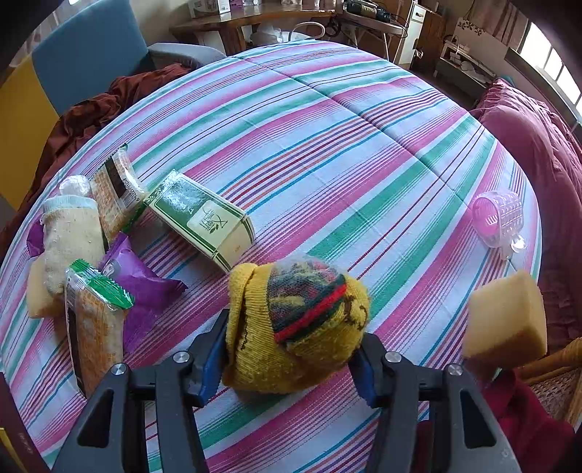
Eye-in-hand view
Is the distance from the camera to the green-white box at (200, 218) greater than the distance to the balled yellow knit sock at (295, 328)? (yes/no) -> yes
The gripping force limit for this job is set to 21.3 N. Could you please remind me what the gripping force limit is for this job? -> 21.3 N
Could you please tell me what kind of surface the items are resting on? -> They are resting on a table covered with a striped cloth.
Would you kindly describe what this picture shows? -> A black gripper is around a balled-up knit item, with small boxes, packets and other objects scattered nearby on a striped cloth.
Answer this for the image: the point at (368, 352) closer to the camera than the point at (467, 237)? (yes/no) -> yes
How far does the camera sit from the point at (397, 112)? -> approx. 203 mm
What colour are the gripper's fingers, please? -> The gripper's fingers are black.
Camera distance of the point at (349, 259)? -> approx. 145 mm
